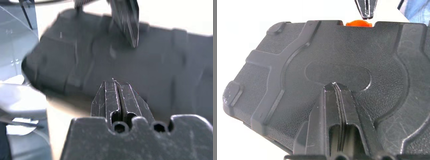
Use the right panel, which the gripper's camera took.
**How far would I have to move to get from the orange latch @ x=358, y=23 to point x=315, y=93 in a straight line?
(A) 0.14 m
(B) 0.08 m
(C) 0.05 m**
B

**How far would I have to move to get from point x=314, y=122 to point x=270, y=106 in a straight line?
(A) 0.05 m
(B) 0.10 m
(C) 0.07 m**
C

**How far would I have to move to get from point x=393, y=61 to point x=381, y=59 in a straight line?
(A) 0.02 m
(B) 0.01 m**
B

